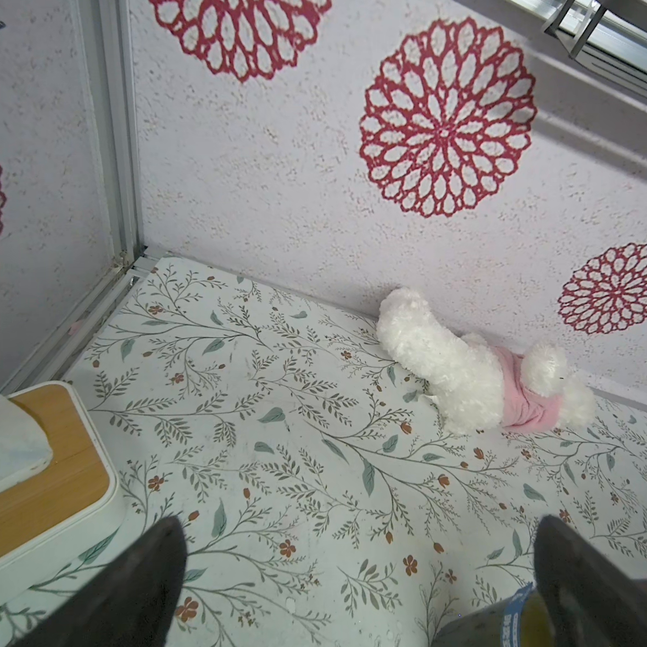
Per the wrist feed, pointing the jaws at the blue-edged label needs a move down.
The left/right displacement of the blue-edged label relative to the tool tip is 10.0 cm right.
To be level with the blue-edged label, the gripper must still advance 7.6 cm.
